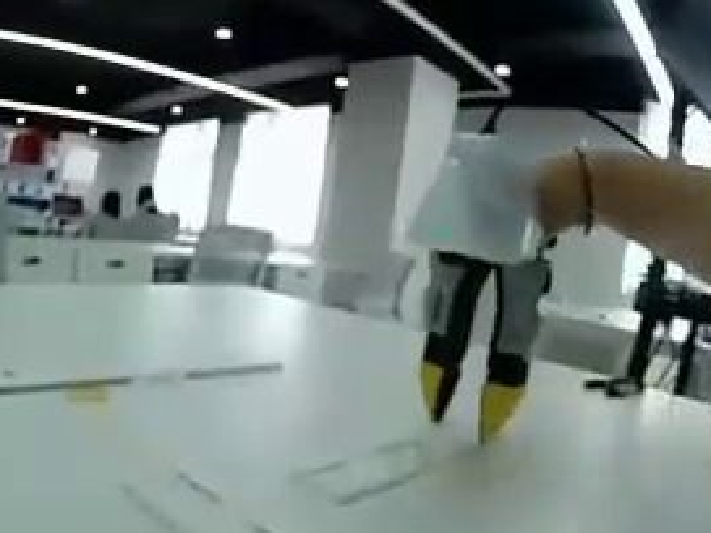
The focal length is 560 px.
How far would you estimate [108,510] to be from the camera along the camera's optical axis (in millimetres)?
236

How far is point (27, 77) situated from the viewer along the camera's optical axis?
17.191 ft

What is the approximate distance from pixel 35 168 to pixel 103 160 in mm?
791

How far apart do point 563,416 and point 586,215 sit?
0.283 meters

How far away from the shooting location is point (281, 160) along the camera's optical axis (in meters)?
6.046

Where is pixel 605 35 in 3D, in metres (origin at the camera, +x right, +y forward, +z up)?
(1.984, 3.924, 1.962)

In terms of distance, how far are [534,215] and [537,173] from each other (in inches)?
1.10

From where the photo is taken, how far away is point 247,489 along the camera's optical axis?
0.288 metres

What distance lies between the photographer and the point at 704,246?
0.974 ft

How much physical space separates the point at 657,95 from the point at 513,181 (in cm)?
552.7

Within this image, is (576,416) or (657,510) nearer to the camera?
(657,510)

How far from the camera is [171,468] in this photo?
0.299 metres

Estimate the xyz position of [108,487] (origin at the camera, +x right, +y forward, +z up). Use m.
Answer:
(-0.134, 0.261, -0.114)

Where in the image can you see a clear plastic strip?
(228,531)

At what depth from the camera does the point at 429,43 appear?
4.662 metres

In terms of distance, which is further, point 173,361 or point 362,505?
point 173,361

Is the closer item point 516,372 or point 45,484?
point 45,484

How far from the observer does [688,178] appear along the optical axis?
30.8cm
